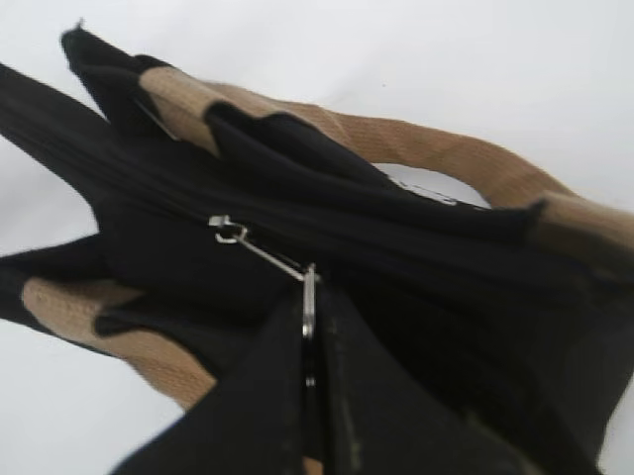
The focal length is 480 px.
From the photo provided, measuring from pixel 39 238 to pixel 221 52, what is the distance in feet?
0.641

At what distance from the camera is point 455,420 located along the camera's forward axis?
0.219ft

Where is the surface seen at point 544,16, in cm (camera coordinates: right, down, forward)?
(14.5, -13.1, 31.6)

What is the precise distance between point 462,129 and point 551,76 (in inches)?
2.44

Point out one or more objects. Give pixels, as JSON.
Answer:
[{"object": "slider", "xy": [225, 231]}]

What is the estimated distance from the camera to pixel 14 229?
37.5 centimetres

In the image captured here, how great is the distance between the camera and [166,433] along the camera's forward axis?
64 millimetres

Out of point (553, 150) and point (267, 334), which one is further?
point (553, 150)

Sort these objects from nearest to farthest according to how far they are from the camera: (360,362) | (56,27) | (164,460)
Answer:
(164,460) < (360,362) < (56,27)

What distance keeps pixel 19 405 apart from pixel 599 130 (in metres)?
0.416

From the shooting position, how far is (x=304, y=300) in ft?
0.345

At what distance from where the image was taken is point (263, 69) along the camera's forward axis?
359 millimetres

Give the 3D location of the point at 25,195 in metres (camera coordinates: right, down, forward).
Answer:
(-0.229, -0.019, 0.382)

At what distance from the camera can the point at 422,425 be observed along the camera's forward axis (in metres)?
0.064

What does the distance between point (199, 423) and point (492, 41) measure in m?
0.320

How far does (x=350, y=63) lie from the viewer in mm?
343

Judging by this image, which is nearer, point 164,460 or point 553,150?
point 164,460

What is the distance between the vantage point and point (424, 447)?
5.9cm
